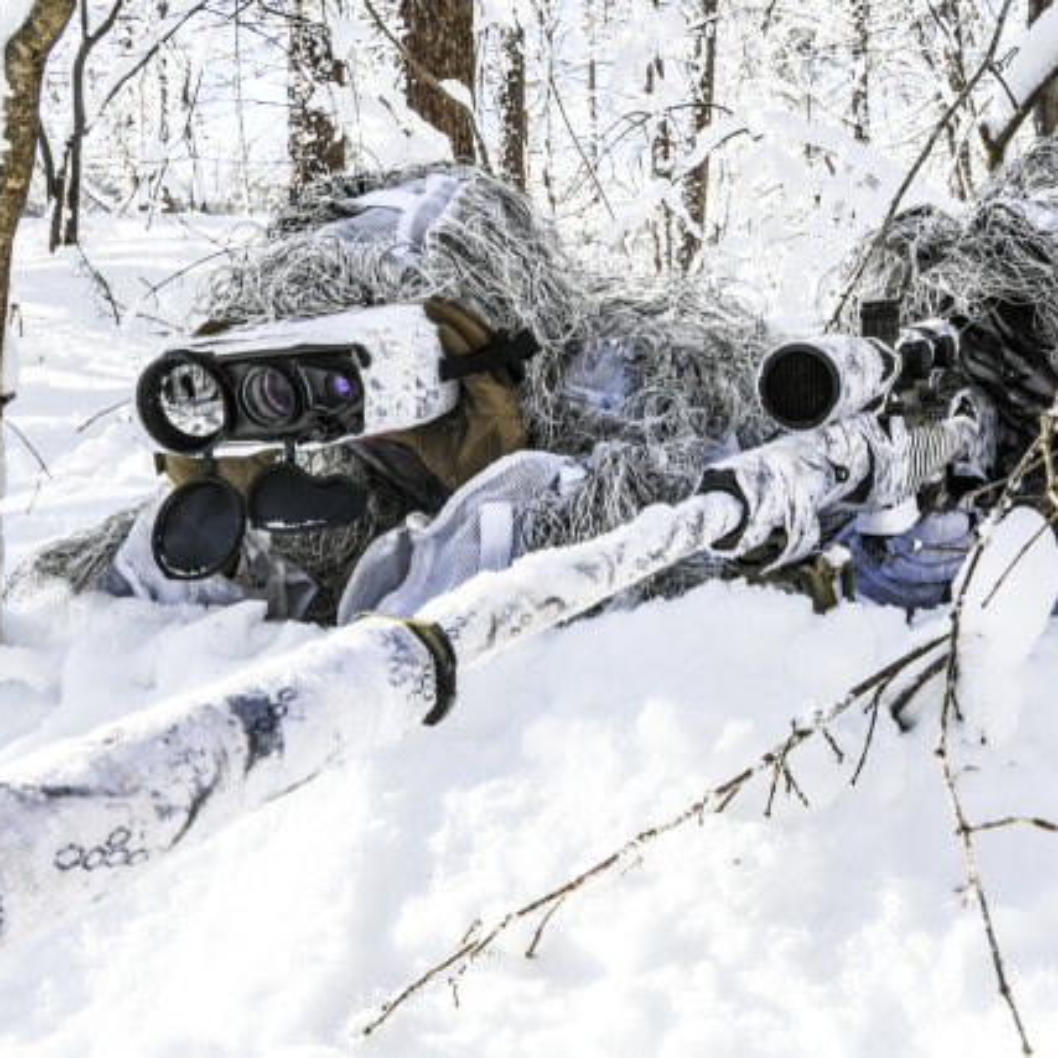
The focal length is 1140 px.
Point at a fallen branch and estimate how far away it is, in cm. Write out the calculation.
Pixel: (660, 831)
Opposite edges: (367, 1029), (947, 638)
Apparent span = sqrt((947 - 367)^2 + (1029 - 638)^2) = 699 px
Physical span ≈ 32.9 cm
Depth = focal length * physical span / apparent span = 1140 * 32.9 / 699 = 53.7 cm
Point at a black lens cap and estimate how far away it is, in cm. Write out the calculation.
Pixel: (303, 501)
Opposite edges: (246, 496), (365, 504)
Apparent span = sqrt((365 - 246)^2 + (504 - 496)^2) = 119 px
Physical span ≈ 8.5 cm
Depth = focal length * physical span / apparent span = 1140 * 8.5 / 119 = 81.4 cm
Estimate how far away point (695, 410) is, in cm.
112.5
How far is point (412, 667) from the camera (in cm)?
40.6
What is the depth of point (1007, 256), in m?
1.089
